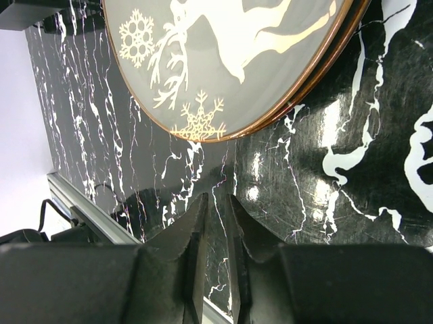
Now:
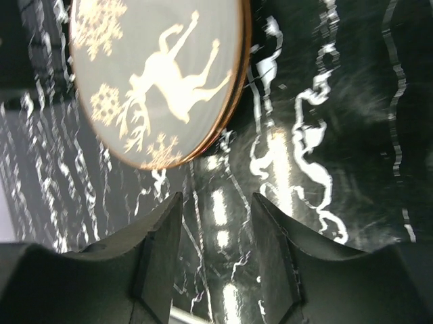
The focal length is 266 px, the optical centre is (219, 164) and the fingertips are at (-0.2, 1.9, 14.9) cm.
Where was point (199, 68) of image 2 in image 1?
out of view
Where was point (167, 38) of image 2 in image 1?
out of view
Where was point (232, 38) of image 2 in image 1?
out of view
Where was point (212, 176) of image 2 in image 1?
[262, 160]
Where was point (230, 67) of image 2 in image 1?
[336, 0]
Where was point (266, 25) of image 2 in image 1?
out of view
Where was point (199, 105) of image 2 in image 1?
[266, 58]
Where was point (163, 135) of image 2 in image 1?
[205, 94]
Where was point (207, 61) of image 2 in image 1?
out of view
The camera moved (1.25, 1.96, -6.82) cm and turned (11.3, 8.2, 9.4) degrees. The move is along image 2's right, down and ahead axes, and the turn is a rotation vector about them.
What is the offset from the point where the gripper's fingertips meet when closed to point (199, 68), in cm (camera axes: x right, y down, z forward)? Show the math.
Match in image 1: out of view, so can't triangulate
Estimated depth ≈ 21.1 cm
Right of the camera = (x - centre x) · depth / focal length = (199 - 219) · 21.1 / 266 = -1.6 cm
Down from the camera = (y - centre y) · depth / focal length = (68 - 164) · 21.1 / 266 = -7.6 cm
From the fingertips = (right, down, depth) - fingertips = (-1.6, -7.6, 21.1) - (-0.2, 1.9, 14.9) = (-1.4, -9.5, 6.2) cm
Between the fingers? no
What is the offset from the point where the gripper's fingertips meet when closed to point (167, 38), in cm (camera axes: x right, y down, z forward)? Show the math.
Match in image 1: out of view, so can't triangulate
Estimated depth ≈ 22.6 cm
Right of the camera ≈ -4.4 cm
Down from the camera ≈ -10.9 cm
From the fingertips = (right, down, depth) - fingertips = (-4.4, -10.9, 22.6) - (-0.2, 1.9, 14.9) = (-4.2, -12.8, 7.7) cm
Between the fingers? no
